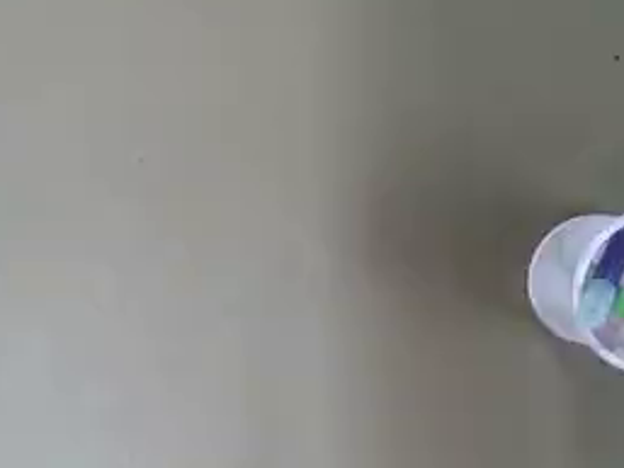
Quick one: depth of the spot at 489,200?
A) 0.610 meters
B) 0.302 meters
A
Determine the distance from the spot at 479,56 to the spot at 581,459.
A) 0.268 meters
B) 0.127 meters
A
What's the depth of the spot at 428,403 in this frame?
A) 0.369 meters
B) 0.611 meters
B
